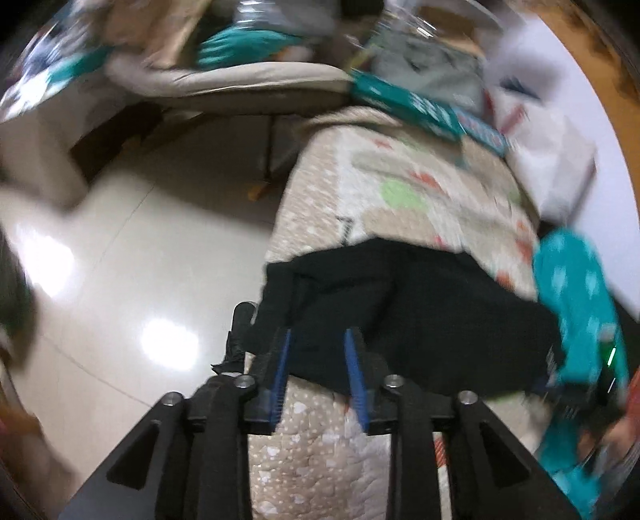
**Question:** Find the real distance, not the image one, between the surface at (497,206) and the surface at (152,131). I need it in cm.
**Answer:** 136 cm.

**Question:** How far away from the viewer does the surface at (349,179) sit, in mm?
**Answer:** 377 mm.

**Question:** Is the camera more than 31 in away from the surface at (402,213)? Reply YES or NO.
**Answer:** NO.

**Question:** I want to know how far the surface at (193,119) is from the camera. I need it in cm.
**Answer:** 96 cm.

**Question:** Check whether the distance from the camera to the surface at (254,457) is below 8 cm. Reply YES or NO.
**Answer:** NO.

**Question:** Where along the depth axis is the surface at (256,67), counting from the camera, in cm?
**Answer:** 39 cm.

